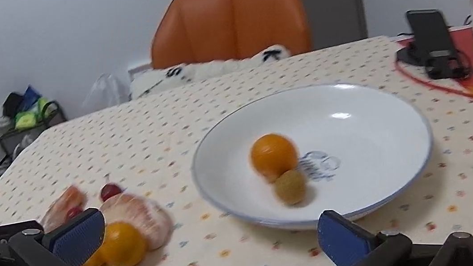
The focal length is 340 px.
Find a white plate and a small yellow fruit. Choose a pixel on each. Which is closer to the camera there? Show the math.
White plate: pixel (362, 142), depth ~ 29.3 cm
Small yellow fruit: pixel (290, 186), depth ~ 24.5 cm
Compare the depths: 24.5 < 29.3
Answer: small yellow fruit
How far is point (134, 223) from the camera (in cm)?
28.1
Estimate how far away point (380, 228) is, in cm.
21.2
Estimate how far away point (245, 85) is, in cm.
52.3
